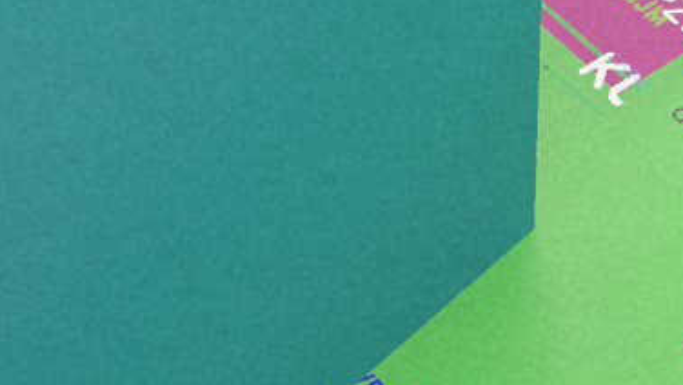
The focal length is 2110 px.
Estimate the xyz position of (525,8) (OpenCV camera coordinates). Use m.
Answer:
(0.043, -0.043, 0.490)

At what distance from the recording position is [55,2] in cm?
36.5

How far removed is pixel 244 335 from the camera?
0.476 metres

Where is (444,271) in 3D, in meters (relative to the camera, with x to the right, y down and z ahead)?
(0.026, 0.020, 0.534)

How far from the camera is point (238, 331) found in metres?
0.473

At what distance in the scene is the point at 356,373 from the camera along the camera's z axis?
1.734 feet

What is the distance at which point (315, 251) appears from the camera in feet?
1.571

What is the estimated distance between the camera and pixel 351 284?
50.0cm

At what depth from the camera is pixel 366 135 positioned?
467mm

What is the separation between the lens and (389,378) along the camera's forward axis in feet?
1.746

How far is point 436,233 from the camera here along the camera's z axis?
0.519 m
